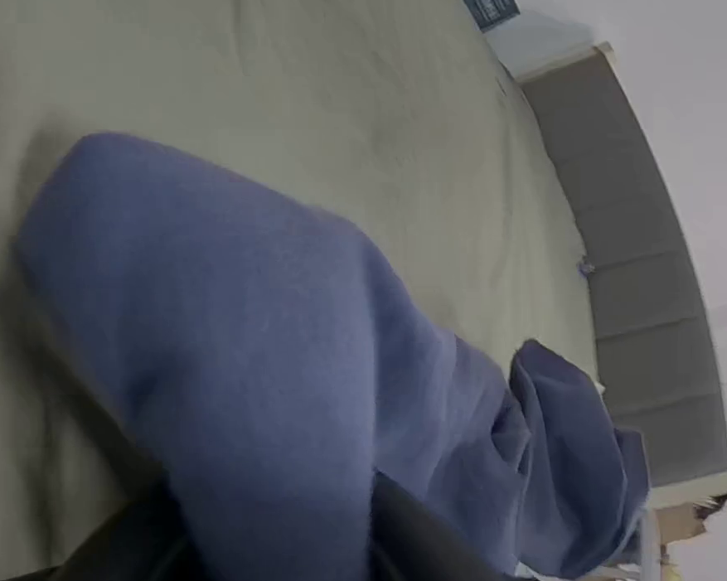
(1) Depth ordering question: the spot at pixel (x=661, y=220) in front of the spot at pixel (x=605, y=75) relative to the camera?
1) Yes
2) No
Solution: 1
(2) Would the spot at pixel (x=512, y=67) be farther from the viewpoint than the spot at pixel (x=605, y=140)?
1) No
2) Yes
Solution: 2
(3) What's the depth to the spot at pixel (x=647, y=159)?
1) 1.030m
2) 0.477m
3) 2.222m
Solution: 1
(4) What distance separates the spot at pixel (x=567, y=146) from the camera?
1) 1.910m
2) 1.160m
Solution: 2
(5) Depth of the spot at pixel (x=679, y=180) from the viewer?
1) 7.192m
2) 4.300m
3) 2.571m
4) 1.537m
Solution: 4
